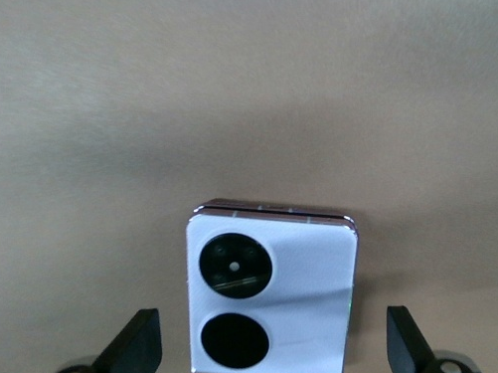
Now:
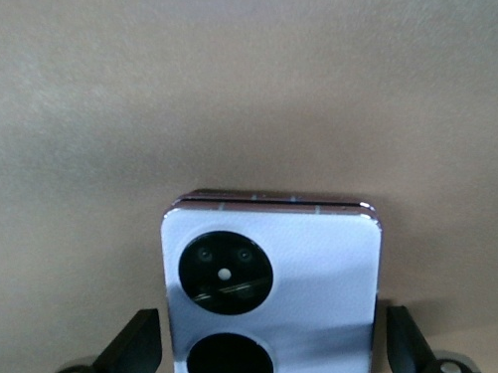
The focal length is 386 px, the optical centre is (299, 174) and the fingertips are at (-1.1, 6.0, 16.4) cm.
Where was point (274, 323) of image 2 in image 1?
[271, 307]
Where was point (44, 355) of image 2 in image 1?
[72, 317]
